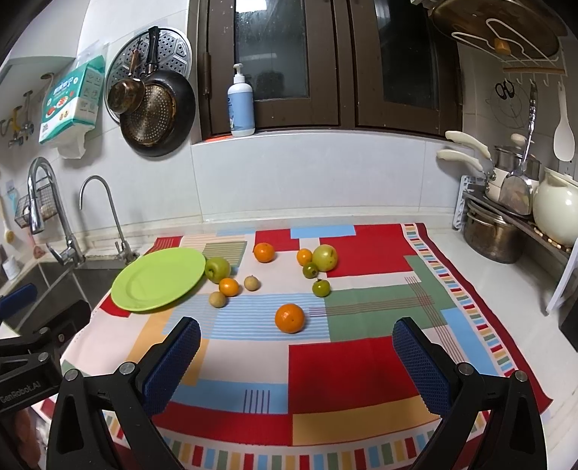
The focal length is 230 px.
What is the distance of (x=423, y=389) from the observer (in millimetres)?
66

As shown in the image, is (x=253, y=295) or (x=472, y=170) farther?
(x=472, y=170)

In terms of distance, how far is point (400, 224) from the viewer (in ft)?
1.822

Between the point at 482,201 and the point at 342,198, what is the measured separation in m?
0.370

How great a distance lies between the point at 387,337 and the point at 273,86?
0.603 metres

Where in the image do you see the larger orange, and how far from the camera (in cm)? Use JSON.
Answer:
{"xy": [289, 317], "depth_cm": 29.0}

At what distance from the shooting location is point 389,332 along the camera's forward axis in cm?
28.5

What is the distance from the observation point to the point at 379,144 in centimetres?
50.6

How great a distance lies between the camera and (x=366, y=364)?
0.797 feet

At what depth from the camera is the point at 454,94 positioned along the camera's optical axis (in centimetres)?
47.4

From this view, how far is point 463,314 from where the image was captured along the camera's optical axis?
28.7 cm

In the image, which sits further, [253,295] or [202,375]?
[253,295]

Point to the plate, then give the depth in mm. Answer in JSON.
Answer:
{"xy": [141, 291], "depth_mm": 390}

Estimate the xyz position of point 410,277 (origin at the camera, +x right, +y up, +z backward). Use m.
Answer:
(0.230, -0.078, -0.393)

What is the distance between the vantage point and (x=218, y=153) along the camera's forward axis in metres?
0.520

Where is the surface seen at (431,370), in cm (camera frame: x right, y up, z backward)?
(5.2, -4.9, -6.3)

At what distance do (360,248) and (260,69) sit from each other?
517 mm

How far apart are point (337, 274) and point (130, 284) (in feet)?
1.411

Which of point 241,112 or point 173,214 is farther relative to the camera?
point 173,214
